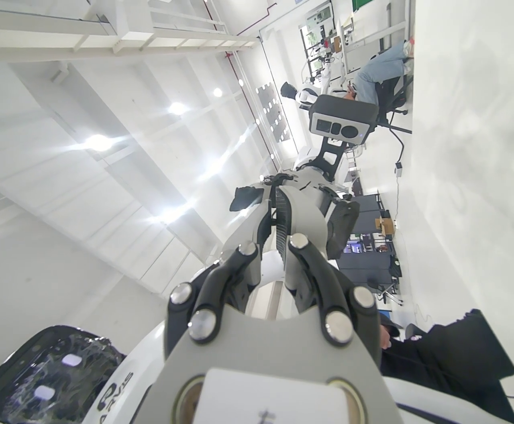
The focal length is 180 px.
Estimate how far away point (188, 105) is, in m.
4.896
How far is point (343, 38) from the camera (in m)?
1.976
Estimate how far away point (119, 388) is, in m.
0.302
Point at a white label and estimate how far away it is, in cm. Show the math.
Pixel: (233, 396)
Edge pixels: (200, 396), (344, 396)
Apparent span = 344 - 200 = 144 px
Real span ≈ 3.7 cm
Depth = focal length · real span / apparent span = 180 · 3.7 / 144 = 4.6 cm
